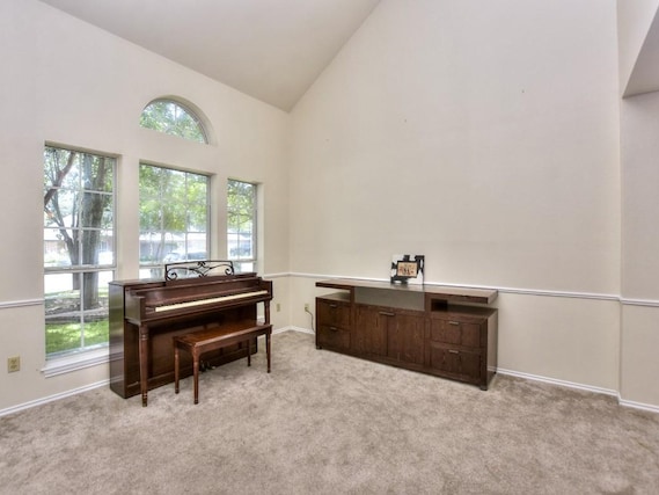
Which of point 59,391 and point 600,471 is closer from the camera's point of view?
point 600,471

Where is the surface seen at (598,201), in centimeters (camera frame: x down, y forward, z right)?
(-37, 284, 215)

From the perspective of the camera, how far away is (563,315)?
2990 millimetres

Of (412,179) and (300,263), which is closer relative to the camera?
(412,179)

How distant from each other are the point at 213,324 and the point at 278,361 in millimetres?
771

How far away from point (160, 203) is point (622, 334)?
4.11 m

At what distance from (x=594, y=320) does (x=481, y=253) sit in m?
1.00

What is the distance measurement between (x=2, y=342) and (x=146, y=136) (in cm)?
199

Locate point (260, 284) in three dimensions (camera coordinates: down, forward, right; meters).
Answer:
(0.38, 3.48, -0.73)

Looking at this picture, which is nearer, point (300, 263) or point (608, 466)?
point (608, 466)

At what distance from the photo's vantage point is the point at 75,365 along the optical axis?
8.73 feet

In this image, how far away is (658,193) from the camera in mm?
2548

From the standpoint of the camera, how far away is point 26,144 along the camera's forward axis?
2414 mm

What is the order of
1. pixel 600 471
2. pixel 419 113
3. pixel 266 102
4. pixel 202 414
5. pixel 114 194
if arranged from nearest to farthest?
pixel 600 471
pixel 202 414
pixel 114 194
pixel 419 113
pixel 266 102

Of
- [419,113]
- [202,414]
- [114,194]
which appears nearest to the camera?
[202,414]

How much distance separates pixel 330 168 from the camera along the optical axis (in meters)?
4.33

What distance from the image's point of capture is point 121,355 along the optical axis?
2.66 metres

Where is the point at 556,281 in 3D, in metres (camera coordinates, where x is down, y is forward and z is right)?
(0.29, 3.01, 1.94)

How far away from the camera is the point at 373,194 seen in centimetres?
397

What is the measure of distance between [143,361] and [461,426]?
2.31 meters

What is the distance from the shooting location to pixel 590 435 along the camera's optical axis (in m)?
2.23

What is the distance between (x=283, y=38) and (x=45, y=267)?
10.4 feet

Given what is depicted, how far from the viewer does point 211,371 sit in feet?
10.5
